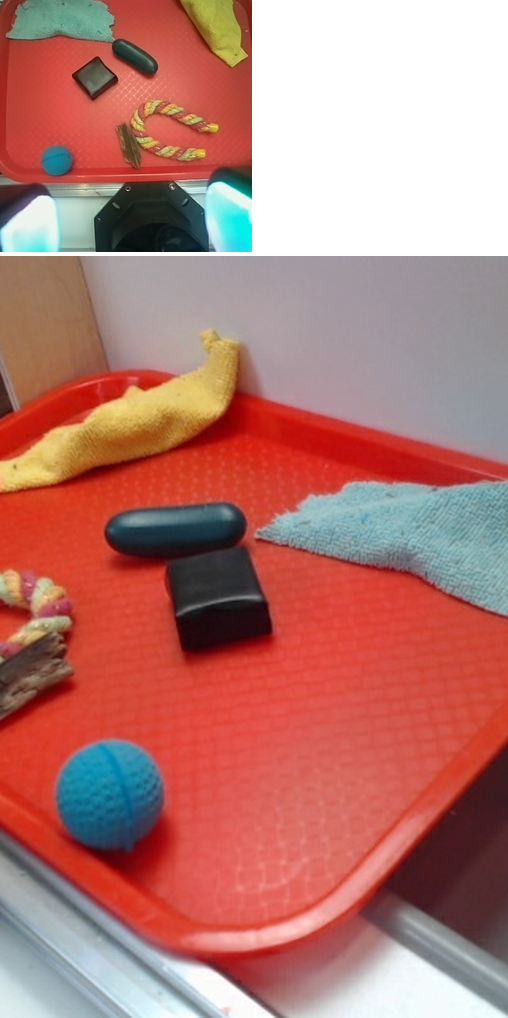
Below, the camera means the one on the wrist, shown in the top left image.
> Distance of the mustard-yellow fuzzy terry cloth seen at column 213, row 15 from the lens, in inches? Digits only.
10.8
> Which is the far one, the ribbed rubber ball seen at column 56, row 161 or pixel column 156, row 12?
pixel column 156, row 12
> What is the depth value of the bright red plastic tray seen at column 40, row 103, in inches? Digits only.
11.9
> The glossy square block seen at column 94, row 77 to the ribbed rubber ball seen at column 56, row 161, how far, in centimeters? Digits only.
12.2
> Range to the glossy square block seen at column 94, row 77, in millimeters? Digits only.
283
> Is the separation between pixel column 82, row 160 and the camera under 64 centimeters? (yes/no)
yes
